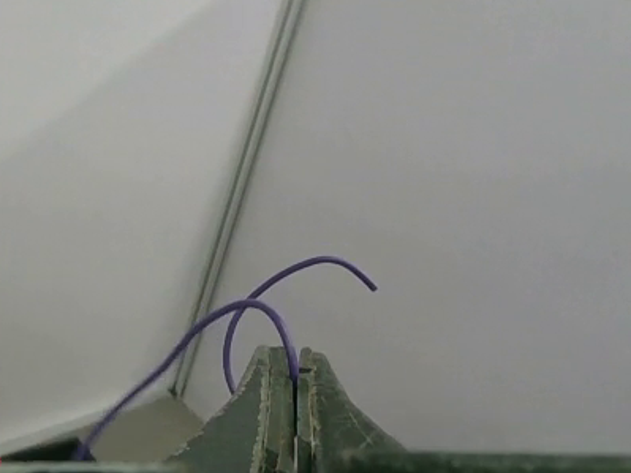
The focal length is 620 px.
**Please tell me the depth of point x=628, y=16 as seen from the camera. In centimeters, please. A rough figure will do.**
Depth: 82 cm.

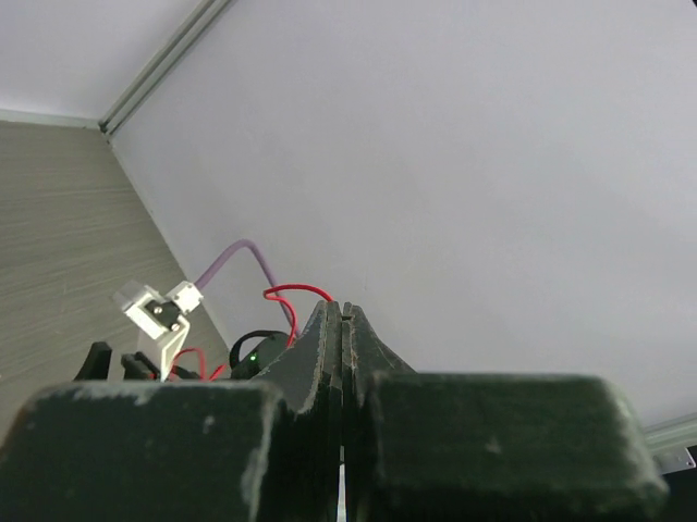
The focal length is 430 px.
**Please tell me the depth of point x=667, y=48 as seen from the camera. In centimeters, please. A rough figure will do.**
Depth: 57 cm.

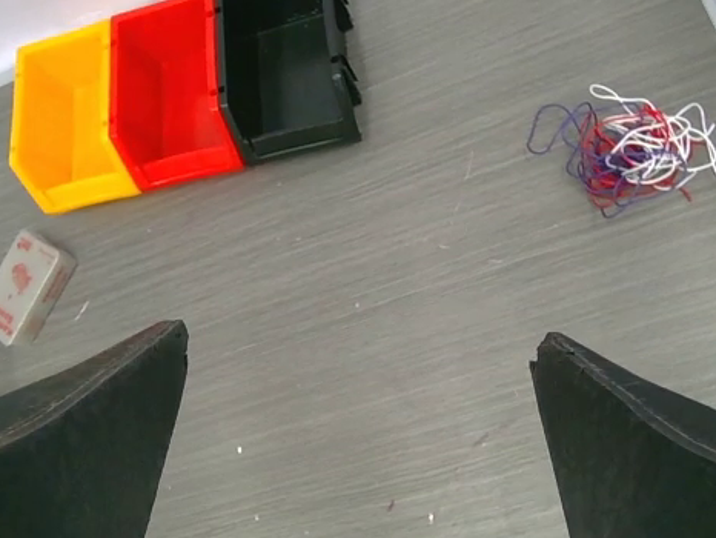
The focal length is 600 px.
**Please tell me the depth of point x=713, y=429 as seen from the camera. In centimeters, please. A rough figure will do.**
Depth: 8 cm.

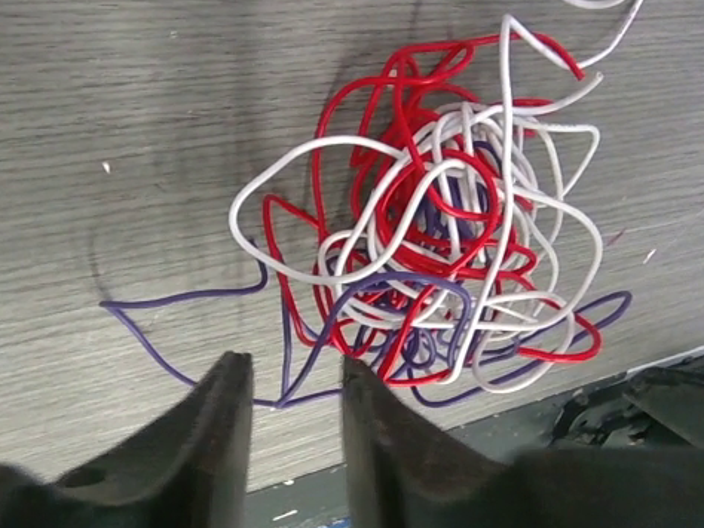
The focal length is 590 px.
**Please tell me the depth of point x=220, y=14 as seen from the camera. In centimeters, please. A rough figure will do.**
Depth: 13 cm.

